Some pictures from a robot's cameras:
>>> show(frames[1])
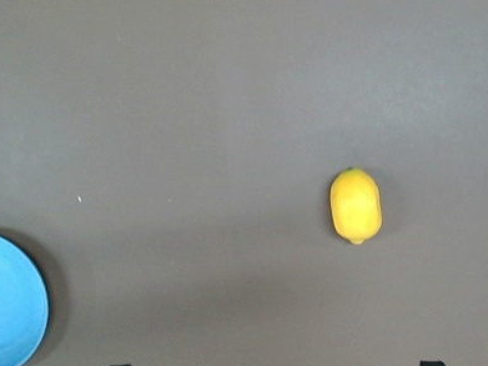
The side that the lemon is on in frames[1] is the right.
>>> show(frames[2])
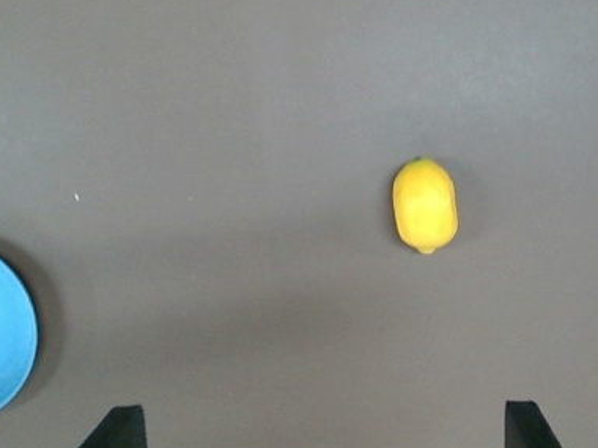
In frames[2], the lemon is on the right.
